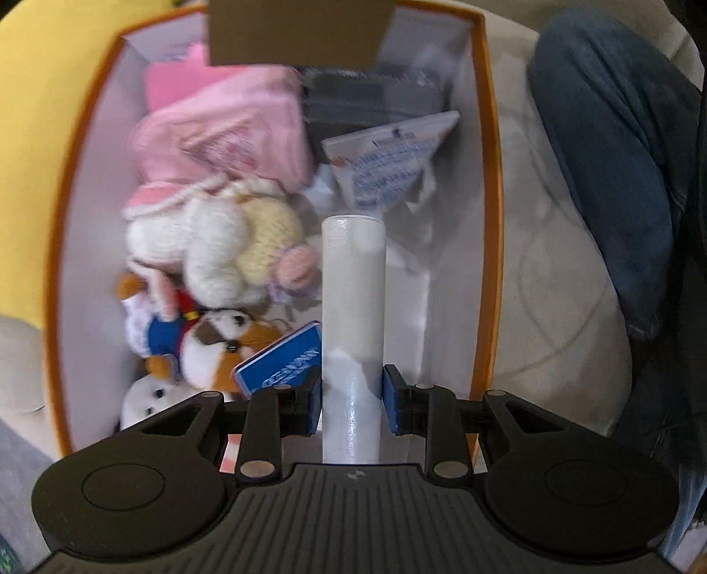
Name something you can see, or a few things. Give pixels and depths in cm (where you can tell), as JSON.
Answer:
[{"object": "white tube", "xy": [354, 318], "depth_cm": 13.3}, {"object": "knitted doll", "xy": [221, 252]}, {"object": "blue card", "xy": [283, 362]}, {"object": "brown-and-white plush", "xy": [221, 349]}]

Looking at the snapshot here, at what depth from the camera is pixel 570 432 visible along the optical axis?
6.6cm

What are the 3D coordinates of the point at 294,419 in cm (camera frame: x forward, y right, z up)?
(9.9, -2.0, -3.8)

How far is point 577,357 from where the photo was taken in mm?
235

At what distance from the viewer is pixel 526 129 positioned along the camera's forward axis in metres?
0.23

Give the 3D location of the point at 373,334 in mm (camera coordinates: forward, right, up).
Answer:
(135, 6, -14)

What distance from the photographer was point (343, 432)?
133mm

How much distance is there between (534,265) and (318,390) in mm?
194

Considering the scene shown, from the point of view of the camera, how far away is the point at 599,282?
238 millimetres

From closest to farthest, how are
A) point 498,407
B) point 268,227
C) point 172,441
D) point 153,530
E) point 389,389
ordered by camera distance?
1. point 153,530
2. point 172,441
3. point 498,407
4. point 389,389
5. point 268,227

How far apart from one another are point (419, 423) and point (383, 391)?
0.126 feet

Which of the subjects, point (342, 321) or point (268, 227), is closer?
point (342, 321)

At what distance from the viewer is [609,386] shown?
0.24m

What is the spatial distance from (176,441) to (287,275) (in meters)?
0.14

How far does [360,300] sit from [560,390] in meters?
0.21

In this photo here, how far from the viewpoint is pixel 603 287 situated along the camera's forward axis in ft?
0.78

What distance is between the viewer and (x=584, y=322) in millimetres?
236

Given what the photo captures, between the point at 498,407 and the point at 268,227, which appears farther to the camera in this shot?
the point at 268,227
